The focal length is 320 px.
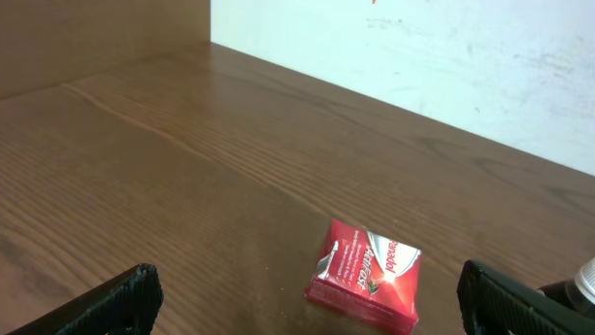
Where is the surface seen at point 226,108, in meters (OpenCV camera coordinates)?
(-0.111, -0.093, 0.496)

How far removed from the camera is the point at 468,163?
0.472m

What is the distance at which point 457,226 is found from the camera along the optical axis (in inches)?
14.17

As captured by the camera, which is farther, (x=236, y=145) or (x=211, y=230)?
(x=236, y=145)

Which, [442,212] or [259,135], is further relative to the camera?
[259,135]

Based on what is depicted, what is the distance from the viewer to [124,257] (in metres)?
0.269

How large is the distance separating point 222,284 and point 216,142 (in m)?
0.211

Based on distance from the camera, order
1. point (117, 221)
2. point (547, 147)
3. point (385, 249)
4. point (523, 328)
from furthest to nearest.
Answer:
point (547, 147)
point (117, 221)
point (385, 249)
point (523, 328)

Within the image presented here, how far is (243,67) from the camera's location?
2.072 feet

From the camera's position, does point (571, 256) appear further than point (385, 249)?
Yes

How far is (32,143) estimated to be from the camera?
36.7 cm

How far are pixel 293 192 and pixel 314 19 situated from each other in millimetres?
378

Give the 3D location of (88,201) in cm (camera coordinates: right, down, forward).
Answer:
(-20.6, 3.3, 31.1)

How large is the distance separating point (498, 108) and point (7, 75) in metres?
0.729

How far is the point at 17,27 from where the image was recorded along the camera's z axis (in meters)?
0.418

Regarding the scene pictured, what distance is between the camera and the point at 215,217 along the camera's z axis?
31.9cm

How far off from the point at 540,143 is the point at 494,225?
0.797 ft

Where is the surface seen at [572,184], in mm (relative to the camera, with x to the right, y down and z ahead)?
(419, 27, 469)

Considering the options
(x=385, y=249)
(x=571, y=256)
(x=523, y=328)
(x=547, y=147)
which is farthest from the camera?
(x=547, y=147)

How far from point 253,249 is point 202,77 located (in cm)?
39.0

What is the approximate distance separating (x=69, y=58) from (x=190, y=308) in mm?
453

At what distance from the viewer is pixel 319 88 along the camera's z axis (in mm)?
606

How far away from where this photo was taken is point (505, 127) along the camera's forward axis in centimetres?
52.2
